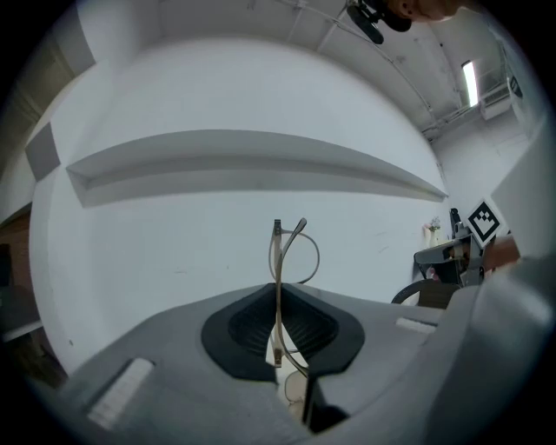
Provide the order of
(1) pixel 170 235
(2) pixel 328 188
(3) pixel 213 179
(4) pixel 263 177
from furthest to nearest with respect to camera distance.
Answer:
1. (2) pixel 328 188
2. (4) pixel 263 177
3. (3) pixel 213 179
4. (1) pixel 170 235

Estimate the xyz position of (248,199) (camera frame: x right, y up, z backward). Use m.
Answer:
(-0.118, 0.087, -0.520)

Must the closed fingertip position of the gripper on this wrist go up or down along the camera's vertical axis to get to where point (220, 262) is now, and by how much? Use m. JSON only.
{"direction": "down", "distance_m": 0.102}

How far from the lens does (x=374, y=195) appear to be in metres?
0.780

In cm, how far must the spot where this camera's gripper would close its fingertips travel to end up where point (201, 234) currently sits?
44.5

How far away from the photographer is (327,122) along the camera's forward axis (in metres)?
0.500

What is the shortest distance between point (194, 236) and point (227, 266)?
0.541ft

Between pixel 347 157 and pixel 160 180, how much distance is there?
2.893 ft

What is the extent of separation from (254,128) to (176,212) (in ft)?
1.371

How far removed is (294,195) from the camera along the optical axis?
584 mm

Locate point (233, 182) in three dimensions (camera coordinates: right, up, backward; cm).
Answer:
(-18.4, 15.9, -51.2)

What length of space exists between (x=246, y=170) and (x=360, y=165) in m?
0.666

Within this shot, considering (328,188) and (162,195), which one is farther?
(328,188)

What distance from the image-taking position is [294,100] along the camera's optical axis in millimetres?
471

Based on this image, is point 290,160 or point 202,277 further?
point 290,160

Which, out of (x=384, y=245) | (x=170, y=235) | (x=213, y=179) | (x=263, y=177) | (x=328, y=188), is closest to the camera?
(x=170, y=235)

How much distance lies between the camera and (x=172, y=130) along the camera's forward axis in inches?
11.95

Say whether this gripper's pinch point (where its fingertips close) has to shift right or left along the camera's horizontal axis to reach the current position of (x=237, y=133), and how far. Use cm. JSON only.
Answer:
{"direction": "left", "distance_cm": 14.6}

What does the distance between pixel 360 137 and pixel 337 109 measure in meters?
0.210

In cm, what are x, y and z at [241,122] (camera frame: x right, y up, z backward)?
(-12.5, 33.1, -37.4)

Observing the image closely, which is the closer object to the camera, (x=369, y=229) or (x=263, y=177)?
(x=263, y=177)

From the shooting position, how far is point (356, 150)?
0.536 meters

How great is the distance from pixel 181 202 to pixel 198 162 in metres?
0.180

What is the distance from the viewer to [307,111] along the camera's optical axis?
18.78 inches

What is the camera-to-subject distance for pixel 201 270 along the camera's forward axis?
0.422 m

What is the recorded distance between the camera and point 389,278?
0.721 metres

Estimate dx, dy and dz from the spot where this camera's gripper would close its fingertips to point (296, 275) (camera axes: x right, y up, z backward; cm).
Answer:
(7.0, -17.9, -41.4)
